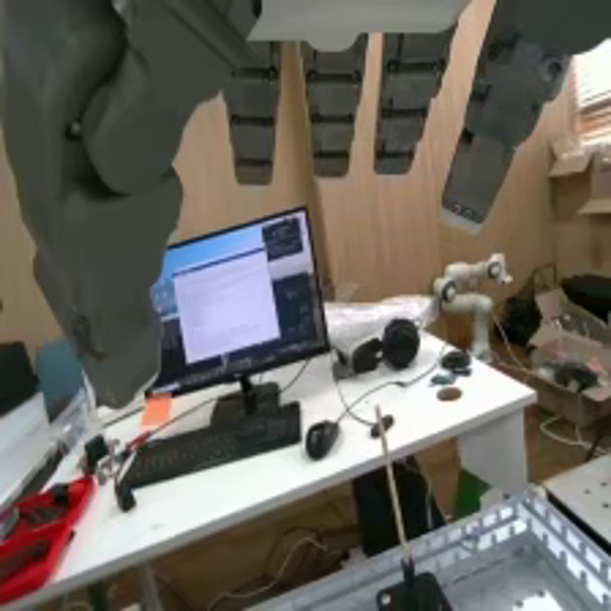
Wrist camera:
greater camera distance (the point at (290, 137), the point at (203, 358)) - The point at (290, 137).
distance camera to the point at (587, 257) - 2.8 m.
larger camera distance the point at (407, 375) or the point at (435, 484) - The point at (435, 484).
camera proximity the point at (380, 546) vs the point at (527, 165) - The point at (380, 546).
